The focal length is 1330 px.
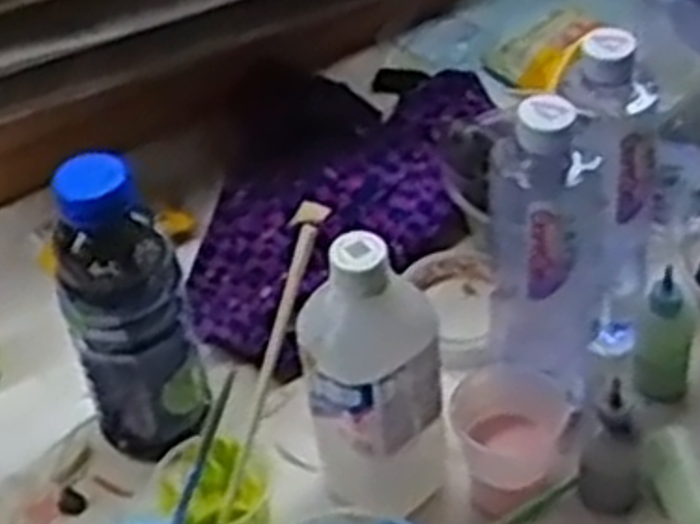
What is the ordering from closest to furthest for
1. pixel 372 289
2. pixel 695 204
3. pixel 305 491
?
pixel 372 289 → pixel 305 491 → pixel 695 204

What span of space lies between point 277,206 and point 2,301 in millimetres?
206

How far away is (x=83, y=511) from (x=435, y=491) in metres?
0.22

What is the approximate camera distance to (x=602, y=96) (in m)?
0.76

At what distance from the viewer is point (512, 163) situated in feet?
2.34

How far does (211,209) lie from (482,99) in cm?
24.1

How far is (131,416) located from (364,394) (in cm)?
17.5

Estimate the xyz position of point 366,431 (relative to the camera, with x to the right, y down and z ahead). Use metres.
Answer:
(0.010, 0.093, 0.740)

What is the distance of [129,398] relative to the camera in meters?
0.81

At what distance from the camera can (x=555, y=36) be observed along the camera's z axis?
1.10 m

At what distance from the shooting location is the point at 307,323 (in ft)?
2.34

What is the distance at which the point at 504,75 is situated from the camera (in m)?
1.12

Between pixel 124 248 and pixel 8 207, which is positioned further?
pixel 8 207

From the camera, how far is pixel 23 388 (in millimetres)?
911

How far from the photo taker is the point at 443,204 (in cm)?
97.2

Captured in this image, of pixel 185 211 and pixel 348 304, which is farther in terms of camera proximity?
pixel 185 211

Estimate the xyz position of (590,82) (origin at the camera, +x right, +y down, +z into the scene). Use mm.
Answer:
(139, -103, 754)

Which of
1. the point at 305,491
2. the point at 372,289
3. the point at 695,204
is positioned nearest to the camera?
the point at 372,289

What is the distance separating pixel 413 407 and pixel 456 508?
9.1 cm

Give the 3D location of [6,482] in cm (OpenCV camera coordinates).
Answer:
(-20.9, 13.4, 84.5)

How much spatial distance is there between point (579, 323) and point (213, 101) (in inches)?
14.81

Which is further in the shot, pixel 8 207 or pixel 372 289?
pixel 8 207

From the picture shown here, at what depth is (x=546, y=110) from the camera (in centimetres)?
71.1
